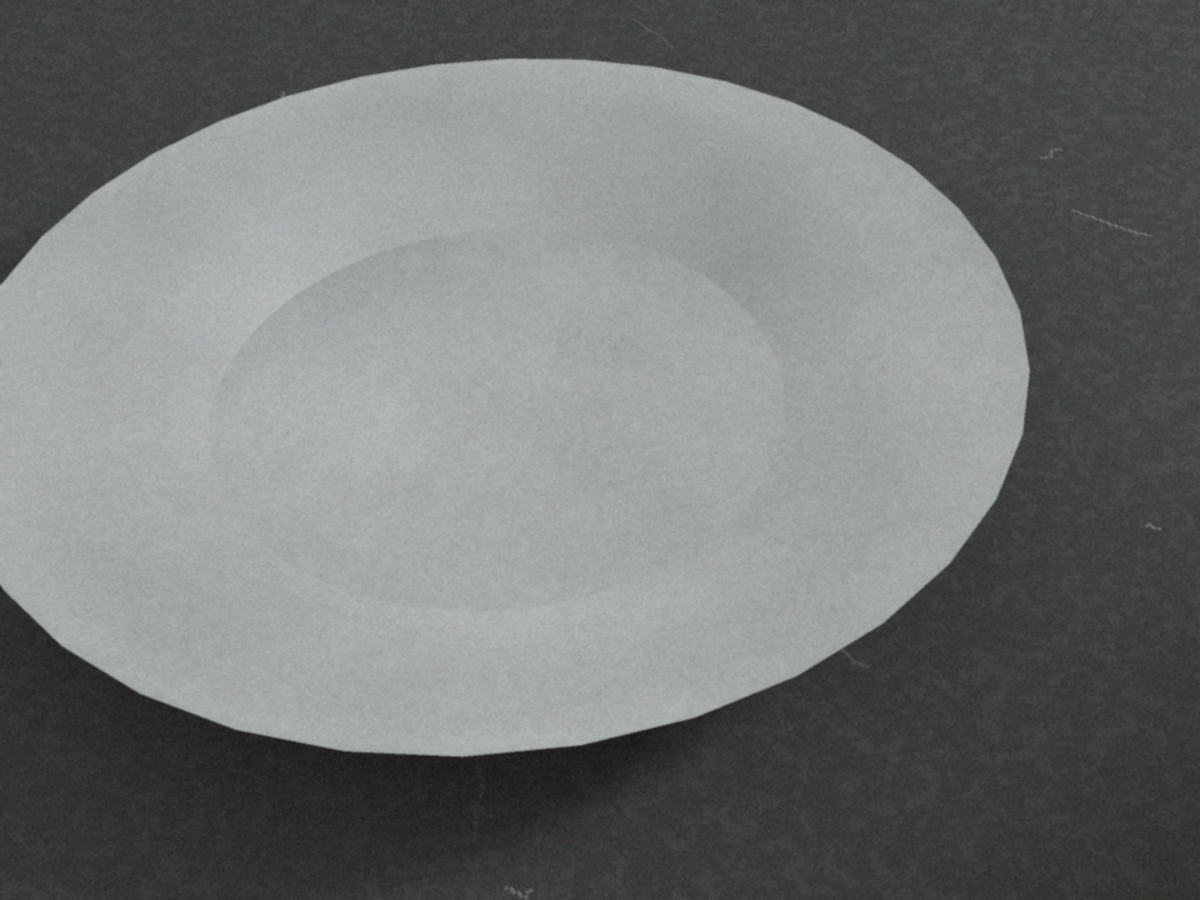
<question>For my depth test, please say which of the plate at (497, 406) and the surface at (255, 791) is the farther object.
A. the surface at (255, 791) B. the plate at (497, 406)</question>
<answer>B.</answer>
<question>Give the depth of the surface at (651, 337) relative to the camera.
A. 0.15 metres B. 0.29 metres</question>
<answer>B.</answer>
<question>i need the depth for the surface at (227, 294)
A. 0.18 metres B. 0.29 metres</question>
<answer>B.</answer>
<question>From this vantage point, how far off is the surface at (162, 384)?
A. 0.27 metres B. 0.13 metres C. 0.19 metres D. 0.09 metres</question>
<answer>A.</answer>
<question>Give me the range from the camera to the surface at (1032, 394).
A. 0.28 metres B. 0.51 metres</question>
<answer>A.</answer>
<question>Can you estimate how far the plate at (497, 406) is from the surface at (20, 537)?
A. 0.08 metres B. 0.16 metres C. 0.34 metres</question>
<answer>A.</answer>
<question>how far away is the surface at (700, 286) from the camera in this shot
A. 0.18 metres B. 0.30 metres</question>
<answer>B.</answer>
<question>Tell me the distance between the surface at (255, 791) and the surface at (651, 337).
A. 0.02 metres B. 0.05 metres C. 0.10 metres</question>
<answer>C.</answer>
